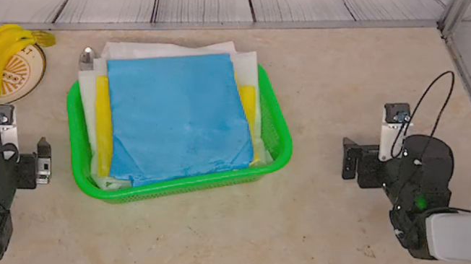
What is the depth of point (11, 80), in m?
1.137
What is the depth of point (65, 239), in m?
0.921
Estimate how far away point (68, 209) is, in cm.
95.4
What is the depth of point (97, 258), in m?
0.901
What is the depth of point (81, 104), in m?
0.989
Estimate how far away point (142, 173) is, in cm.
87.0
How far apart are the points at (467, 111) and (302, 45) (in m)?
0.347
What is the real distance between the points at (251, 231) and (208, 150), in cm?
15.6
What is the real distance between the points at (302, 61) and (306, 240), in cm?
40.5
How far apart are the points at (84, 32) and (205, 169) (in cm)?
49.5
